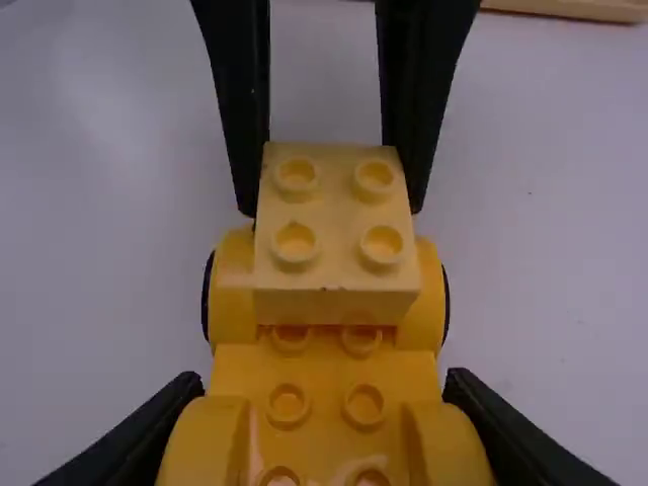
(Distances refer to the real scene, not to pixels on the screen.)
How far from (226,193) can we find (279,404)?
99 millimetres

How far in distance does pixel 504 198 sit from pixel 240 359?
0.436 feet

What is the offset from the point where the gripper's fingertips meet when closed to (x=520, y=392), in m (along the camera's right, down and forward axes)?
(0.055, 0.006, 0.017)

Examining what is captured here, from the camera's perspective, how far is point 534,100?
0.760ft

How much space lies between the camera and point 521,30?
310 mm

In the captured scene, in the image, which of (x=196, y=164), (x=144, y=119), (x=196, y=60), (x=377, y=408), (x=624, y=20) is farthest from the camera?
(x=624, y=20)

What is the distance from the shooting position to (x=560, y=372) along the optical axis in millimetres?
116

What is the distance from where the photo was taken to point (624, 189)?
7.02 inches

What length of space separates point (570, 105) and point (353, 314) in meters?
0.224

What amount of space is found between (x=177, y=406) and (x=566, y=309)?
0.123m

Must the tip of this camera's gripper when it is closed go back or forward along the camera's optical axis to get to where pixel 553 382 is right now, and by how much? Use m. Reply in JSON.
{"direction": "forward", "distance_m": 0.019}

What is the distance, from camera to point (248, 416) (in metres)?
0.080

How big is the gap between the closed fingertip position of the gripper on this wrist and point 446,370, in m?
0.040

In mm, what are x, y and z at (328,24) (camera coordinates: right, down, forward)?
(2, -165, 292)

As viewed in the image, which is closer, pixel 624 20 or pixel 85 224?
pixel 85 224

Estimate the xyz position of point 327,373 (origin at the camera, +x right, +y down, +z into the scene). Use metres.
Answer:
(0.000, 0.027, 0.087)

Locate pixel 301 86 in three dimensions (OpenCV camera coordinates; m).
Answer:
(-0.014, -0.091, 0.224)

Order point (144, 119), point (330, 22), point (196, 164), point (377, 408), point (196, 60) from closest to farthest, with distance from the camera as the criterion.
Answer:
point (377, 408), point (196, 164), point (144, 119), point (196, 60), point (330, 22)

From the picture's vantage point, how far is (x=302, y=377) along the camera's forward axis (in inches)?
3.39

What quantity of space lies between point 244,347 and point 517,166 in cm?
15.7

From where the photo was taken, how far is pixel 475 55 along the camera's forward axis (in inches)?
10.68

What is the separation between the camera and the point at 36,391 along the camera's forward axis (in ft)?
0.340

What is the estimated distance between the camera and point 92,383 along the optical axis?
106 millimetres

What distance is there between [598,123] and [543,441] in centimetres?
22.2

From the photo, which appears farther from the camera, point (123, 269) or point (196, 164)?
point (196, 164)

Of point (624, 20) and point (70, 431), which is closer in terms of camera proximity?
point (70, 431)

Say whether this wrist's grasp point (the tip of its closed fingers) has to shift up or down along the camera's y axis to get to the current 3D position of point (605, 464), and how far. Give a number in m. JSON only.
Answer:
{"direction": "down", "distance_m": 0.020}
